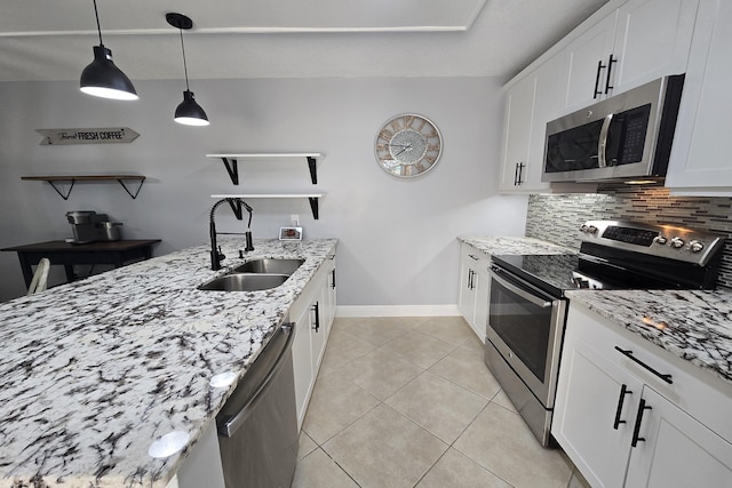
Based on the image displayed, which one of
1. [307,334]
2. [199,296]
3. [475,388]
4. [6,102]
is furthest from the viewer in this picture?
[6,102]

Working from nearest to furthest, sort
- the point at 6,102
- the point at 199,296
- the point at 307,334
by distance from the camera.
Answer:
the point at 199,296 → the point at 307,334 → the point at 6,102

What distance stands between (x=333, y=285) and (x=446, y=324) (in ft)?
4.03

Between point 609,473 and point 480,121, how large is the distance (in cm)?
262

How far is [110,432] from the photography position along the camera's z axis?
0.51 m

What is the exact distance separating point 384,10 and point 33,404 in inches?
87.3

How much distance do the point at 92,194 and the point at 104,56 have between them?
2117mm

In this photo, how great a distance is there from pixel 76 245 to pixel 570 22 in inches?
169

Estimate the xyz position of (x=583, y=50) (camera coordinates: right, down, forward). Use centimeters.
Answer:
(127, -112, 161)

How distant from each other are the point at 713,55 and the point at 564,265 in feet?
3.64

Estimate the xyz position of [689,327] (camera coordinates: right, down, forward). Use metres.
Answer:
(1.09, 0.28, 0.93)

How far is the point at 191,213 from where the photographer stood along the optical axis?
2822 mm

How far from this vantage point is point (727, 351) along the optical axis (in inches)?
31.8

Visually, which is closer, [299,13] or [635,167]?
[635,167]

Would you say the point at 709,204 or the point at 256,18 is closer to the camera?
the point at 709,204

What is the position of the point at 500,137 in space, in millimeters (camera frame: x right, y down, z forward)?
(1299, -1028, 2678)

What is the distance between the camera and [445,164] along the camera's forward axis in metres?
2.73

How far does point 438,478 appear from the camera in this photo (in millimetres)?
1340

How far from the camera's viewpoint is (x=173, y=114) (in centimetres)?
267

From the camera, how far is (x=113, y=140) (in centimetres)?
268

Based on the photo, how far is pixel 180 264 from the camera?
1.74 meters

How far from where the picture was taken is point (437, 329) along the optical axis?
8.94 ft

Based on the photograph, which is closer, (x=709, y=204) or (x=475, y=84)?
(x=709, y=204)
